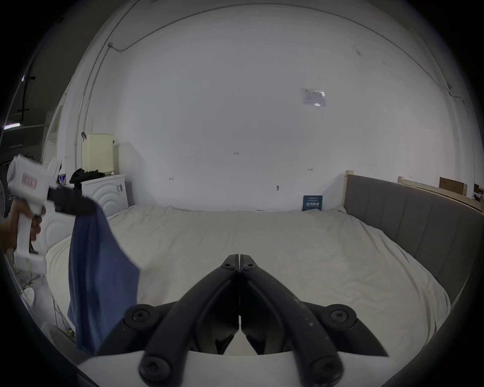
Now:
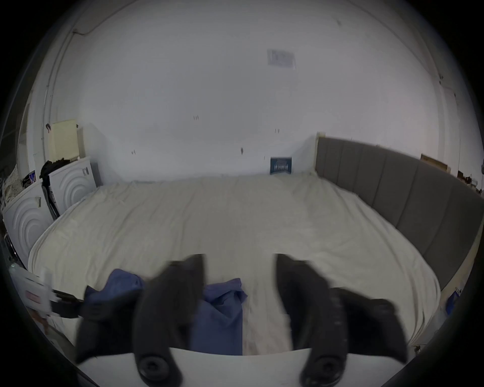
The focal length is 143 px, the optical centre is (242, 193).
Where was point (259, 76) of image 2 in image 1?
[294, 117]
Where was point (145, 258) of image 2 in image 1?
hidden
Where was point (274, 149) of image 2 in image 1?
[306, 186]
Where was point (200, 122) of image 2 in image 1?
[239, 158]
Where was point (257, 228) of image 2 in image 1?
[300, 262]
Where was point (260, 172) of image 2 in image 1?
[293, 209]
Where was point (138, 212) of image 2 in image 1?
[182, 239]
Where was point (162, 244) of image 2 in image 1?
hidden
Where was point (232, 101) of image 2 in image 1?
[269, 141]
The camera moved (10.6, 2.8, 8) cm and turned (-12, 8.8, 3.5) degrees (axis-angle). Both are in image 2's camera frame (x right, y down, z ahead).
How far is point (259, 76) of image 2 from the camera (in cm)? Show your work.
Match in image 1: (294, 117)
Lens distortion: too large to triangulate
Depth by eye ≈ 83.5 cm
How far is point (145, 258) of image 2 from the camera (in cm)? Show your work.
Match in image 1: hidden, so can't triangulate
Depth by eye ≈ 33.0 cm
